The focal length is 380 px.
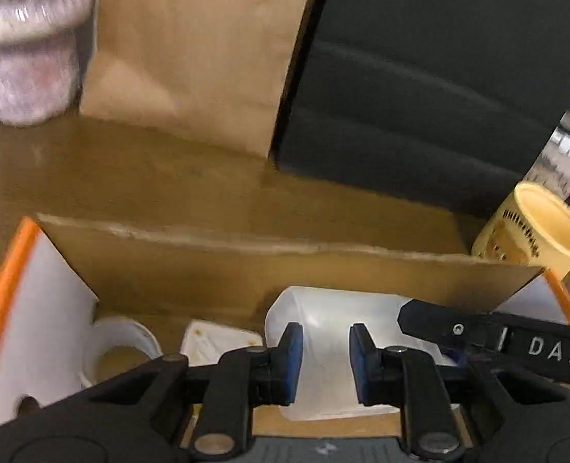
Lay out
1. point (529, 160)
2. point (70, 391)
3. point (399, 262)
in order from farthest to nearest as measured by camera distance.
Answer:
point (529, 160) > point (399, 262) > point (70, 391)

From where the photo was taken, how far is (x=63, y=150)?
12.07 inches

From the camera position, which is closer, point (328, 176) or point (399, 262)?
point (399, 262)

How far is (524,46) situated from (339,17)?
0.533 feet

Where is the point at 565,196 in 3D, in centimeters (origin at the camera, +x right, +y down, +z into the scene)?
(34.5, -4.6, 38.3)

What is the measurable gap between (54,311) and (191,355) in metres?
0.073

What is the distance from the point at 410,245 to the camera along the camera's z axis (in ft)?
1.071

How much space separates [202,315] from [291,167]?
0.586 feet

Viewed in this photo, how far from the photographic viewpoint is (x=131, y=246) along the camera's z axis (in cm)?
18.2

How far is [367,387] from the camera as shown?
0.097 m

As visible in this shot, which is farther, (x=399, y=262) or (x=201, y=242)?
(x=399, y=262)

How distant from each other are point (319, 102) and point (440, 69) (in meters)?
0.108

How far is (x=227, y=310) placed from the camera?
0.228 m

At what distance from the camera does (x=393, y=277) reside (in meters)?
0.221

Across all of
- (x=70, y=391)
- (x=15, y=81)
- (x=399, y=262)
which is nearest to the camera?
(x=70, y=391)

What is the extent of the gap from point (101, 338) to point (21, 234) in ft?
0.232

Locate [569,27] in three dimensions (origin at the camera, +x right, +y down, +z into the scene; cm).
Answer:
(24.3, -18.4, 23.2)

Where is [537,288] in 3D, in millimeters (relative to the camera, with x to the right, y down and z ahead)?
(186, 42, 237)

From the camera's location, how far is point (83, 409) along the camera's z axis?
0.066 m

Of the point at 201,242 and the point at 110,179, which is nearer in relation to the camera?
the point at 201,242

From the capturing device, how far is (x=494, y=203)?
0.372 m

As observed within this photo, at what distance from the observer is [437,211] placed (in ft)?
1.231

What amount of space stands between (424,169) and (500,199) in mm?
105
